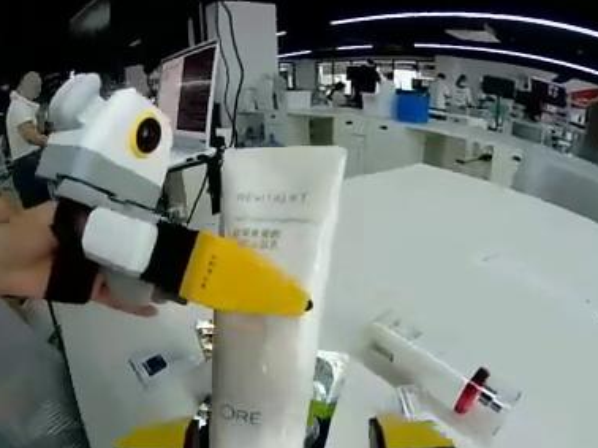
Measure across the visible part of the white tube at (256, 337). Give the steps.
Physical size ≈ 4.2 cm
Endpoints: (216, 335), (317, 340)
Apparent size = √((317 − 216)² + (340 − 335)²) = 101 px
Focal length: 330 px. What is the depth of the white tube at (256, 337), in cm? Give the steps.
Distance = focal length × physical size ÷ apparent size = 330 × 4.2 ÷ 101 = 13.7 cm
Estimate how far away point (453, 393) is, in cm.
24.8
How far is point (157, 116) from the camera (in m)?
0.178
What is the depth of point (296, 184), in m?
0.134
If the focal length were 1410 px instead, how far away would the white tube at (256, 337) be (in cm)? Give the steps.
Distance = focal length × physical size ÷ apparent size = 1410 × 4.2 ÷ 101 = 58.6 cm
